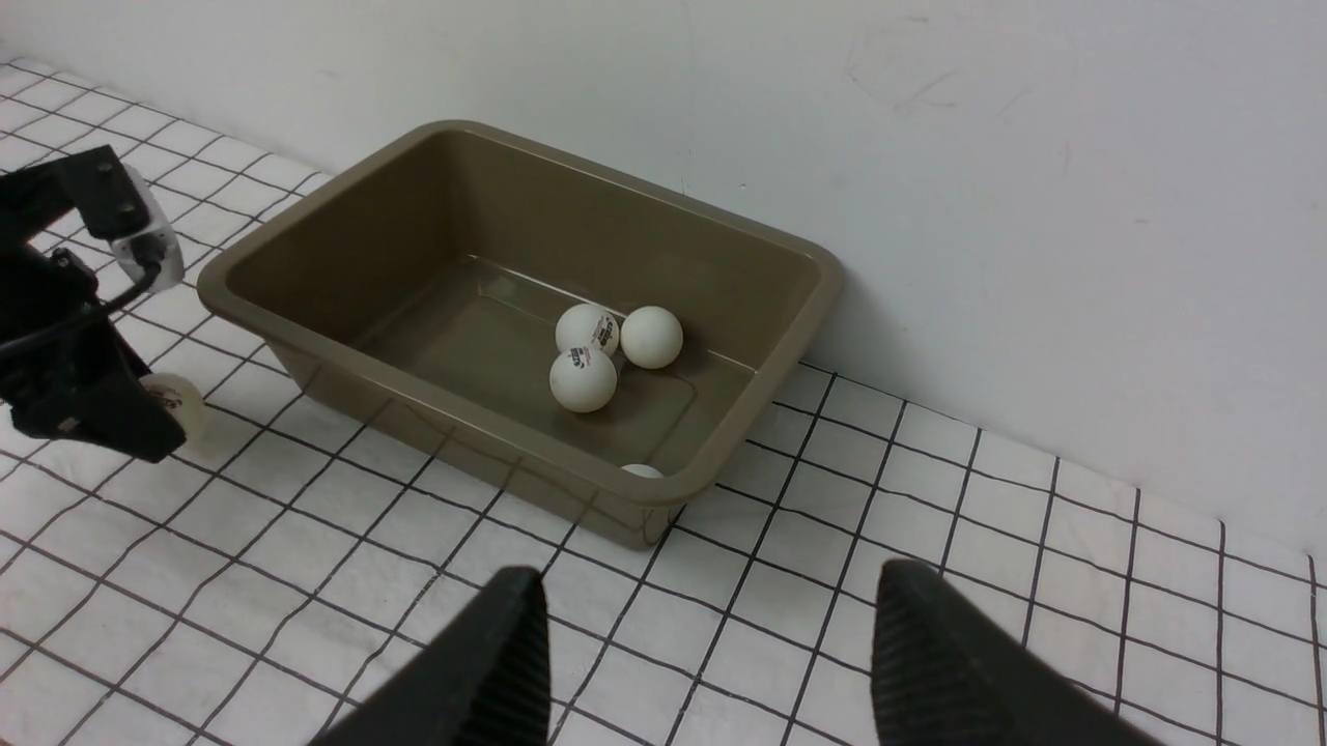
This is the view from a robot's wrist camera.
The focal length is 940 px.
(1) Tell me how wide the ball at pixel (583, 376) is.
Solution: 3.9 centimetres.
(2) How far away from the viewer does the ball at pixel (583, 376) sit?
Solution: 54.7 centimetres.
